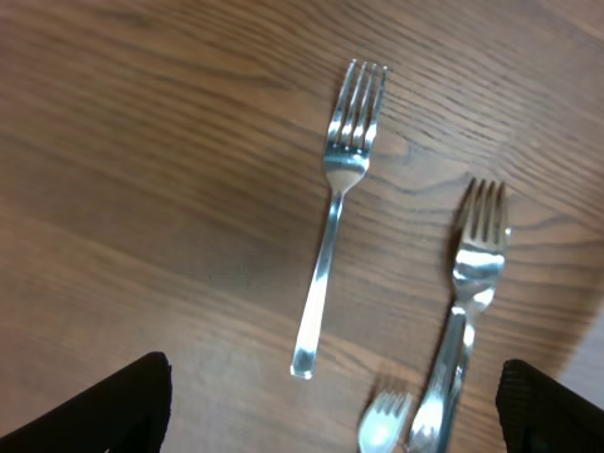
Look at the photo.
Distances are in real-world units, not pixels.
**Question:** Give an estimate of the distance between point (303, 49) and point (139, 324).
**Answer:** 18.4 centimeters

**Question:** Tell me whether point (303, 49) is closer to the camera than point (139, 324). True or false?
**Answer:** true

**Question:** distance from point (262, 165) to point (223, 350)?
**Answer:** 11.6 centimeters

**Question:** camera to point (262, 165) distance pls
**Answer:** 22.6 centimeters

**Question:** What's the as-the-crow-flies distance from point (224, 293) to point (359, 351)?
**Answer:** 8.9 centimeters

**Question:** Is point (237, 116) farther from the camera than point (223, 350), or is it the other way around?
**Answer:** point (223, 350)

**Question:** the depth at point (224, 293)?
**Answer:** 24.6 centimeters

